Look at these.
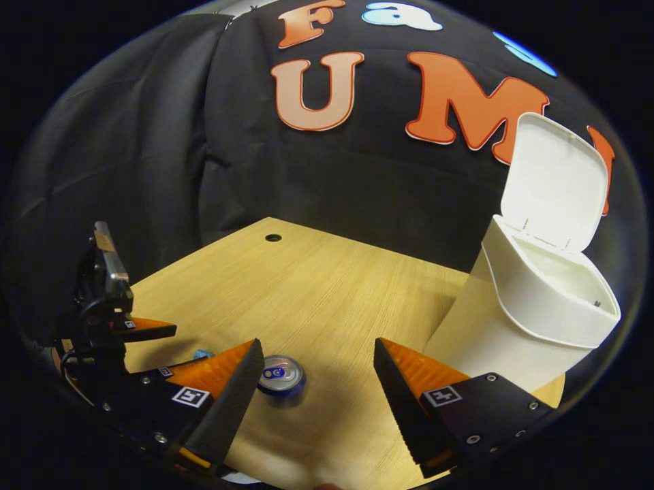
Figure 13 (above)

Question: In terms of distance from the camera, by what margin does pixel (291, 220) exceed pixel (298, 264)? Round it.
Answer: I'd say 25 cm.

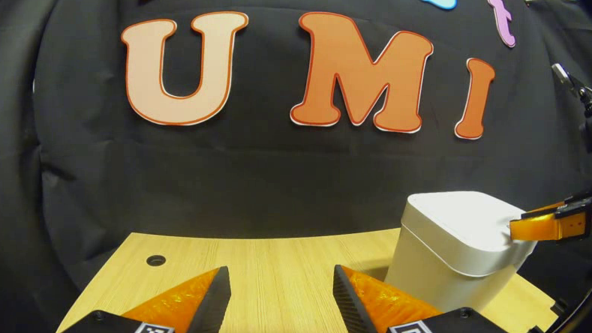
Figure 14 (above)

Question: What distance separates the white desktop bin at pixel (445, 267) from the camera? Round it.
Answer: Estimated at 25 cm.

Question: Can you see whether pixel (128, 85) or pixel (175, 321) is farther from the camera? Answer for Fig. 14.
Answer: Probably pixel (128, 85).

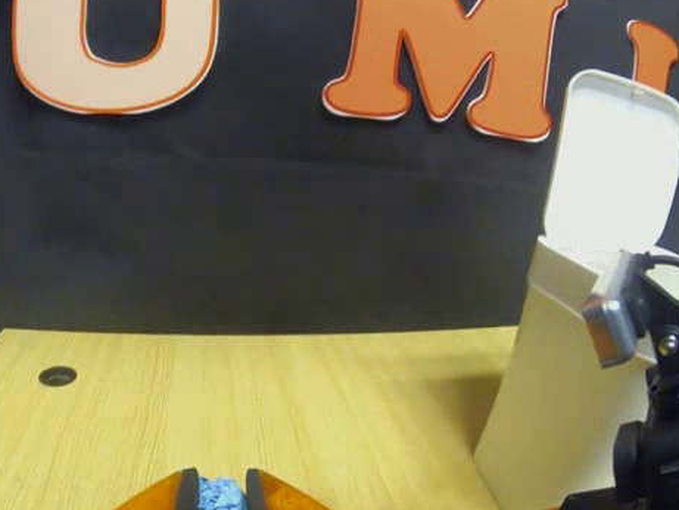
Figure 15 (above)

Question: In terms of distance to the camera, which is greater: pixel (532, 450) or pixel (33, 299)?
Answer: Pixel (33, 299) is more distant.

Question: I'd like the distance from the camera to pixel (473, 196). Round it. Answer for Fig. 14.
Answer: Looks like 39 cm.

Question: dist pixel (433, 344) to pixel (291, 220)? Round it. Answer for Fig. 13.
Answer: That's roughly 65 cm.

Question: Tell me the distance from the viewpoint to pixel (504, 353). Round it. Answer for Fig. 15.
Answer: Maybe 78 cm.

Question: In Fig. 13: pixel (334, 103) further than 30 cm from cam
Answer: Yes.

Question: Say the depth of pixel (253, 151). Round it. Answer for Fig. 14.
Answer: The depth is 55 cm.

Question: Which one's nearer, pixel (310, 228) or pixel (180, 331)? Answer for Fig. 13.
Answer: Pixel (180, 331), it seems.

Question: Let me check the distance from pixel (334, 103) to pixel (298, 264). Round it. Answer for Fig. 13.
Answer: The distance is about 50 cm.

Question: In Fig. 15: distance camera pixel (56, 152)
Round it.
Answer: About 51 cm.

